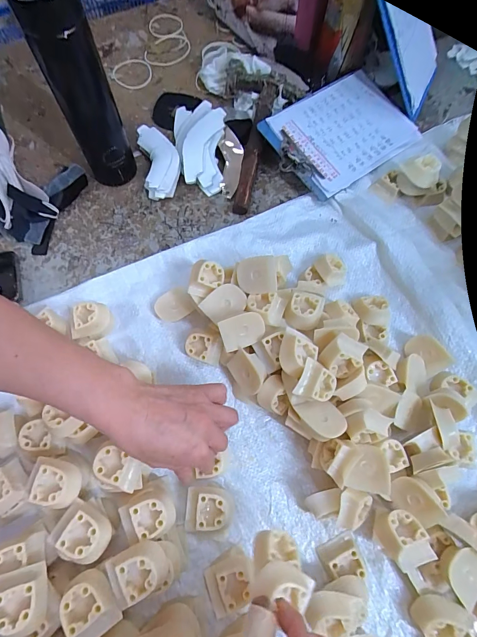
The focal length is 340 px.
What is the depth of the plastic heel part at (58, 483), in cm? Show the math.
Endpoints: (30, 481), (82, 481)
Physical size: about 4.8 cm
Size in the image = 82 - 30 = 52 px
Depth = focal length * physical size / size in the image = 340 * 4.8 / 52 = 31.4 cm
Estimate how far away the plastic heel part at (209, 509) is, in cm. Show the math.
Endpoints: (185, 509), (233, 509)
Physical size: about 4.6 cm
Size in the image = 233 - 185 = 48 px
Depth = focal length * physical size / size in the image = 340 * 4.6 / 48 = 32.6 cm
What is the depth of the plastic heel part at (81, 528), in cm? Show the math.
Endpoints: (99, 510), (63, 559)
Physical size: about 5.3 cm
Size in the image = sqrt((99 - 63)^2 + (559 - 510)^2) = 61 px
Depth = focal length * physical size / size in the image = 340 * 5.3 / 61 = 29.5 cm
